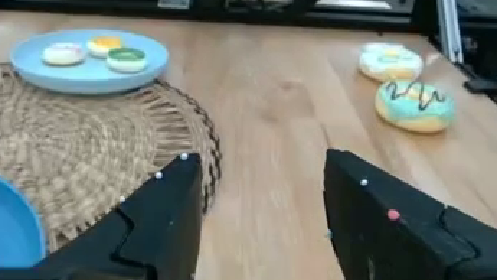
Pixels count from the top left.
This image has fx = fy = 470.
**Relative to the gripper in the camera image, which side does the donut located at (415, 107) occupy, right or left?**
right

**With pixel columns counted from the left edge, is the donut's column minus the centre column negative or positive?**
positive

